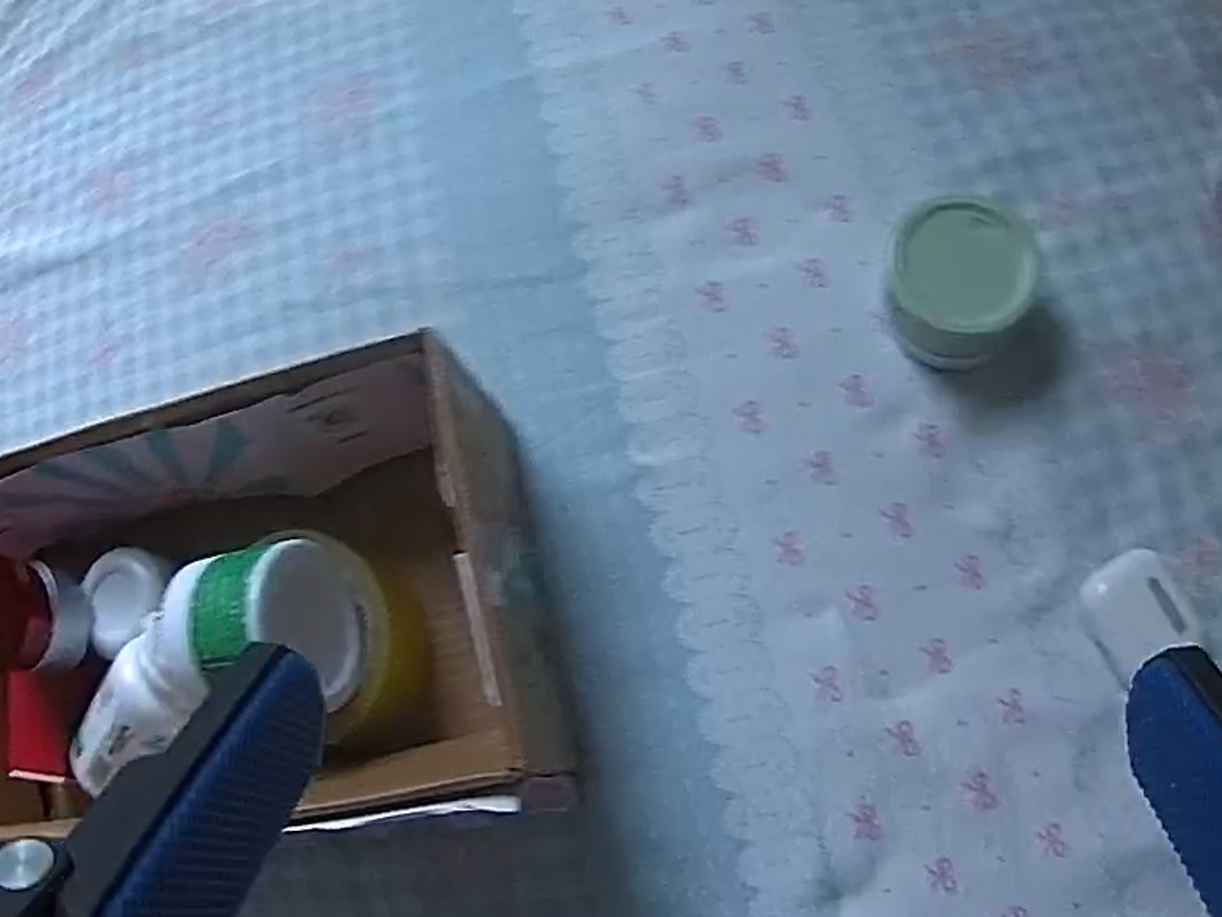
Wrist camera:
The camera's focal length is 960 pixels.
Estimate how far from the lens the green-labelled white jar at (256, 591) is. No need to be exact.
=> 32 centimetres
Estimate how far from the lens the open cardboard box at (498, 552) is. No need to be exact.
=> 35 centimetres
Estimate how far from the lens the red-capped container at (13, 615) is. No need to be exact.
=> 33 centimetres
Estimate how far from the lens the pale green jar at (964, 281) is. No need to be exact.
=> 40 centimetres
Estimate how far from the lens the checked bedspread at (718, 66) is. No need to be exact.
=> 49 centimetres
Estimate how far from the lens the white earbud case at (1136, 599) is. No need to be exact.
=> 37 centimetres
